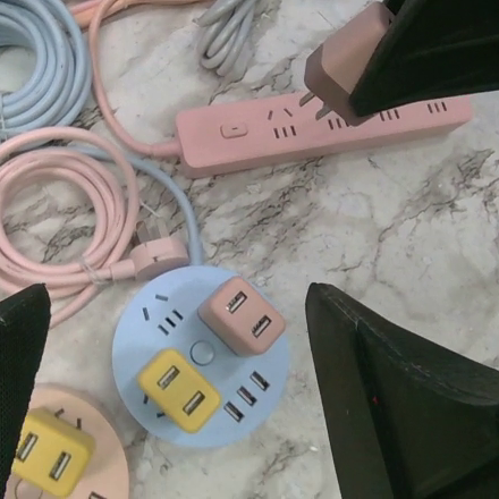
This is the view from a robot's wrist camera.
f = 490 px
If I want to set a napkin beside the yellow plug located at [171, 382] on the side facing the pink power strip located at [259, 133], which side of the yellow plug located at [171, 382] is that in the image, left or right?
right
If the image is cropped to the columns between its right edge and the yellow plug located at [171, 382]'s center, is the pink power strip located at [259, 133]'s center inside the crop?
yes
